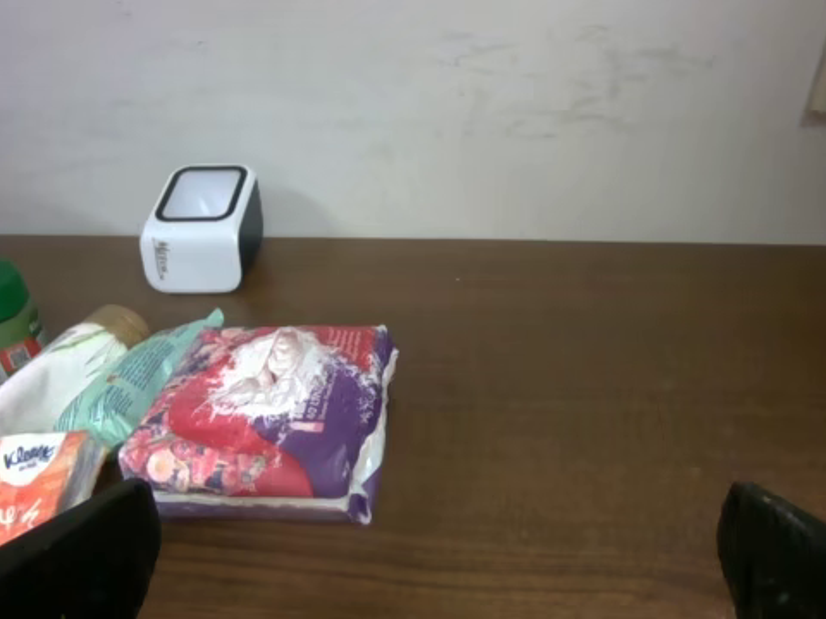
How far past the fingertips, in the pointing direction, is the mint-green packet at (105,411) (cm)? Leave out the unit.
17.9
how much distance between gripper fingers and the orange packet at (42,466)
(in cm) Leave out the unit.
26.1
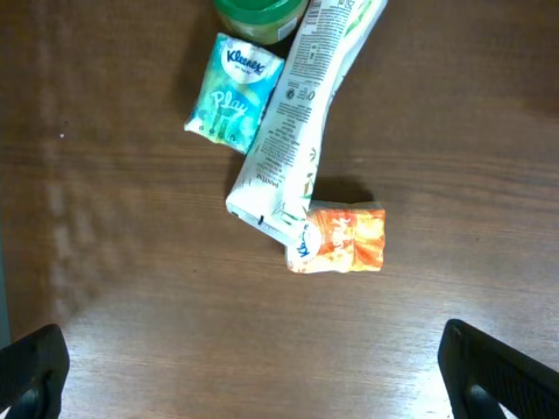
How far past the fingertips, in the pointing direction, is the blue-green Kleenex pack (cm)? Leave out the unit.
21.2
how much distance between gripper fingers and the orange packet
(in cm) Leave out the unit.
20.8
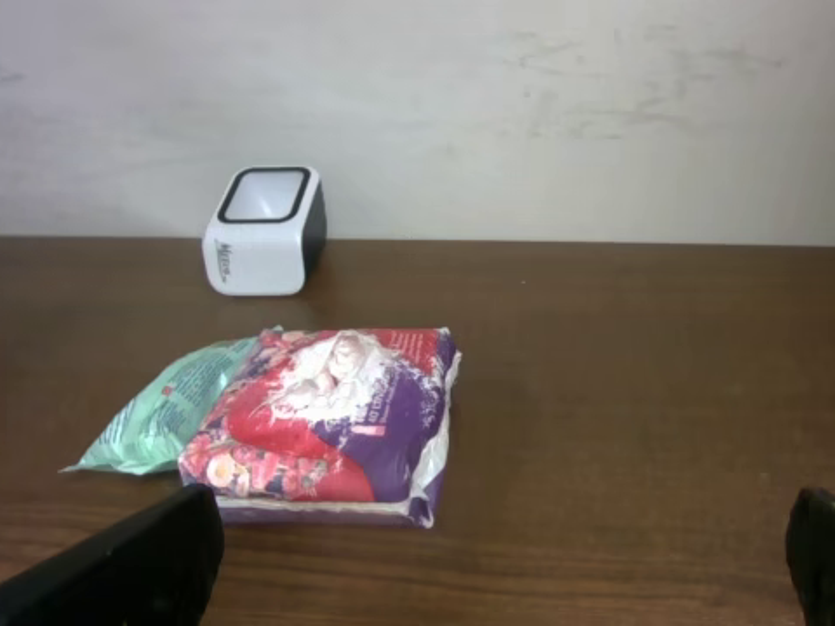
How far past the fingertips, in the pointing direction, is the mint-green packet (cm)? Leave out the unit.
17.0
